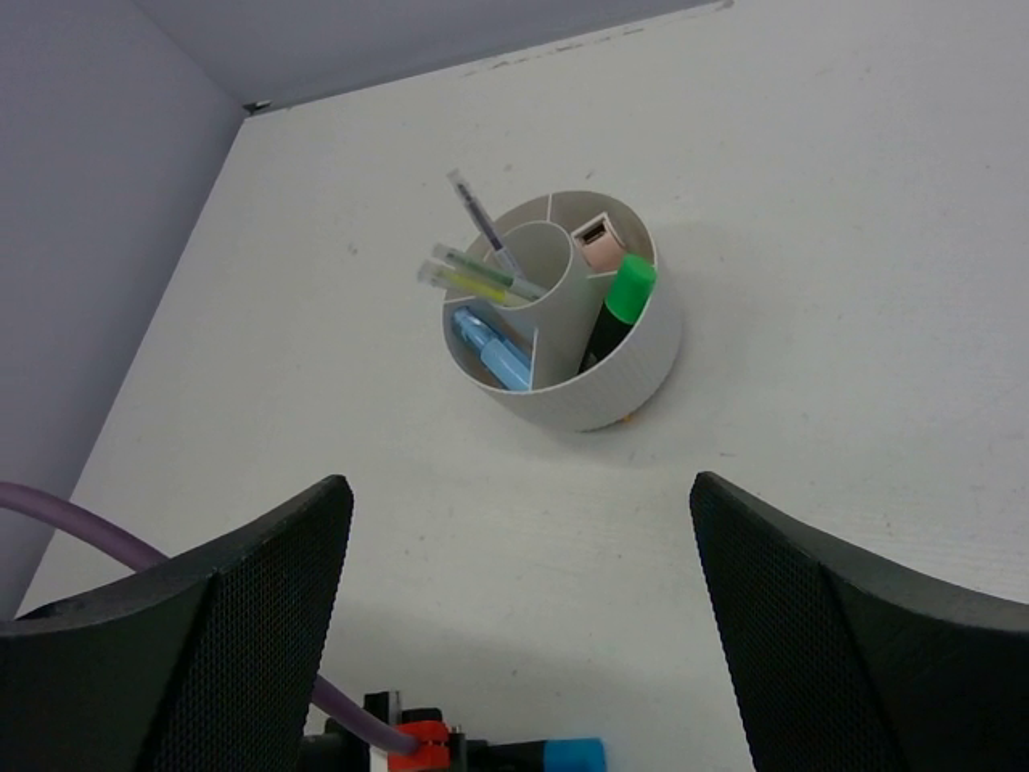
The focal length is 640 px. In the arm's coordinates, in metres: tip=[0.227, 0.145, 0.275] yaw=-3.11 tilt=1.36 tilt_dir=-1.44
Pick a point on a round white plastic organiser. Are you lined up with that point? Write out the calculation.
Round white plastic organiser: at (569, 401)
Spot straight below the gripper: (728, 609)
Offset right in the picture ~ -0.065 m
Offset up in the picture ~ 0.117 m
Picture right, in the arm's axes = (cos(yaw), sin(yaw)) = (cos(-3.11), sin(-3.11)) = (-1.000, -0.032)
Picture up, in the arm's axes = (-sin(yaw), cos(yaw)) = (0.032, -1.000)
Move = offset right * picture right + offset up * picture up = -0.065 * (-1.000, -0.032) + 0.117 * (0.032, -1.000) = (0.069, -0.115) m
Goal = tip + move = (0.227, 0.145) + (0.069, -0.115) = (0.296, 0.030) m
Length of the move = sqrt(0.069**2 + (-0.115)**2) = 0.134 m
Lined up (within 0.02 m)? 0.134 >= 0.02, so no
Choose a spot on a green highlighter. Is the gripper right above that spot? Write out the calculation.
Green highlighter: at (631, 290)
Spot straight below the gripper: (728, 609)
Offset right in the picture ~ -0.014 m
Offset up in the picture ~ 0.164 m
Picture right, in the arm's axes = (cos(yaw), sin(yaw)) = (cos(-3.11), sin(-3.11)) = (-1.000, -0.032)
Picture up, in the arm's axes = (-sin(yaw), cos(yaw)) = (0.032, -1.000)
Move = offset right * picture right + offset up * picture up = -0.014 * (-1.000, -0.032) + 0.164 * (0.032, -1.000) = (0.019, -0.164) m
Goal = tip + move = (0.227, 0.145) + (0.019, -0.164) = (0.246, -0.019) m
Length of the move = sqrt(0.019**2 + (-0.164)**2) = 0.165 m
Lined up (within 0.02 m)? 0.165 >= 0.02, so no
